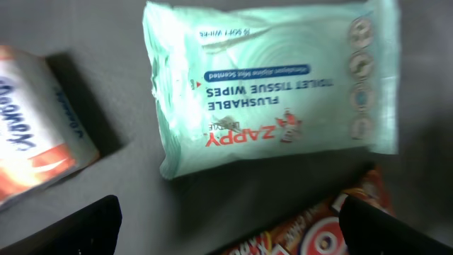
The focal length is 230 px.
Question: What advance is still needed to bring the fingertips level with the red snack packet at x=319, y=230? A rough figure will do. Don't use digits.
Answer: Twenty-one millimetres

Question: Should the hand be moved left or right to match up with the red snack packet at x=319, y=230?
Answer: Right

